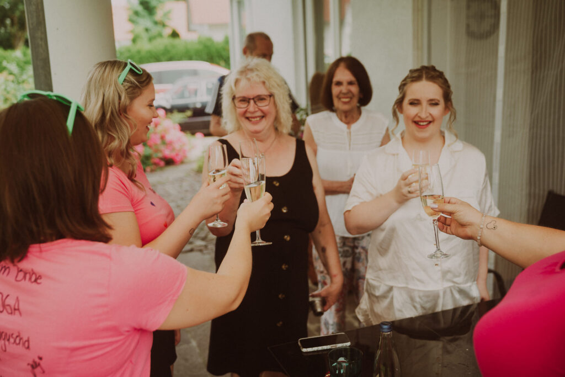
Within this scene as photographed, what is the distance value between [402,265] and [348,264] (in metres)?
1.10

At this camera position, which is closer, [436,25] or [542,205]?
[542,205]

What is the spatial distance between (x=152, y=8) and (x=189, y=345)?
2442cm

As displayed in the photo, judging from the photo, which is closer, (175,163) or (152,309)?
(152,309)

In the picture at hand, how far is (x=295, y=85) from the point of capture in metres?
8.64

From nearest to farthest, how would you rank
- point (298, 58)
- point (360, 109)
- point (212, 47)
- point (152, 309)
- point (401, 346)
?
point (152, 309), point (401, 346), point (360, 109), point (298, 58), point (212, 47)

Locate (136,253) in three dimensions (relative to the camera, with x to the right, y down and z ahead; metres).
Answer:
(-0.36, 0.16, 1.25)

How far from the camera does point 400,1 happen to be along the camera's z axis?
446cm

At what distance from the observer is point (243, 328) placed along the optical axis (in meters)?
2.49

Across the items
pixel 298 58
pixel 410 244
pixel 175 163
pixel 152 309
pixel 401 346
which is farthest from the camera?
pixel 175 163

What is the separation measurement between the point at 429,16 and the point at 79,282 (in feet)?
12.9

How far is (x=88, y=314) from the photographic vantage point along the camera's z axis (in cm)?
119

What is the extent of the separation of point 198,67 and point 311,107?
11739mm

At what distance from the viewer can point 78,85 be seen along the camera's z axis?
3227 mm

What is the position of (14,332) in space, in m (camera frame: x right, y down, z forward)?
(-0.65, 0.35, 1.21)

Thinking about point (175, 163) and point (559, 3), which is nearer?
point (559, 3)

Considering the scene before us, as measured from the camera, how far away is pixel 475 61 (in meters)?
3.70

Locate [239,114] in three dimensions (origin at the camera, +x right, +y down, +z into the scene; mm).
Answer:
(-223, -385, 2613)

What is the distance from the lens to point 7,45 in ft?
46.6

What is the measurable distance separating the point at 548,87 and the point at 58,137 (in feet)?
9.30

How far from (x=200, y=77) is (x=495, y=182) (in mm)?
12807

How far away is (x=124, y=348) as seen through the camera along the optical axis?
1280 millimetres

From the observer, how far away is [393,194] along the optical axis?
7.49ft
